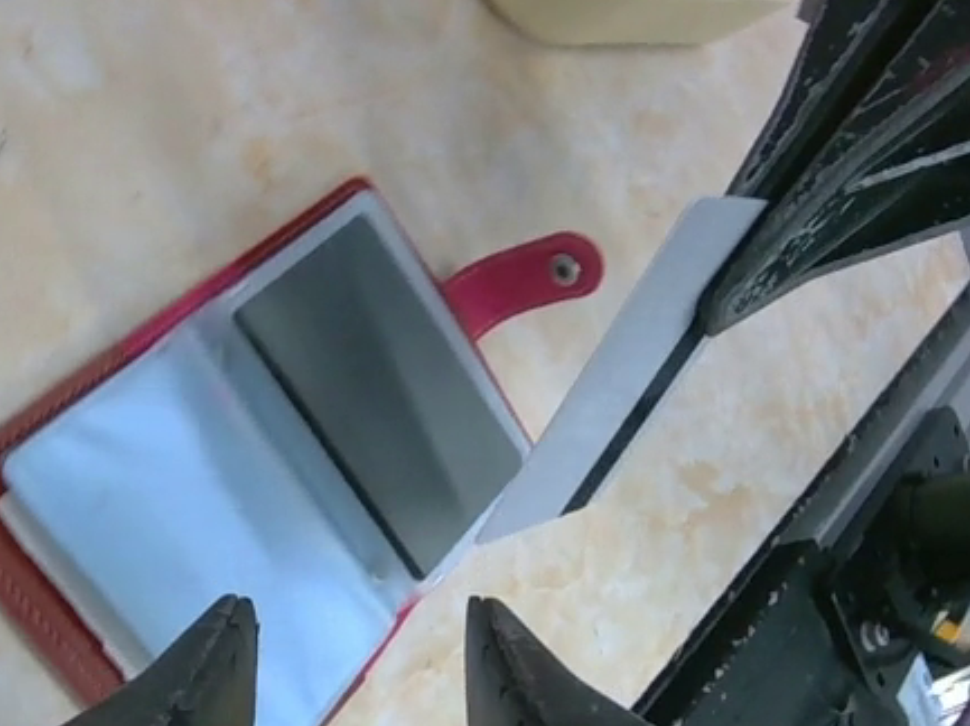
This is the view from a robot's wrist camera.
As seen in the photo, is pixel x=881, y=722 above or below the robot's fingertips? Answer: below
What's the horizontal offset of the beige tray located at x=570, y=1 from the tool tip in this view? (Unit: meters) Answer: right 0.071
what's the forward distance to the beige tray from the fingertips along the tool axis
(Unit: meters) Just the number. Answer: 0.254
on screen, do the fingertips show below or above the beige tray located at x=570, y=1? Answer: below
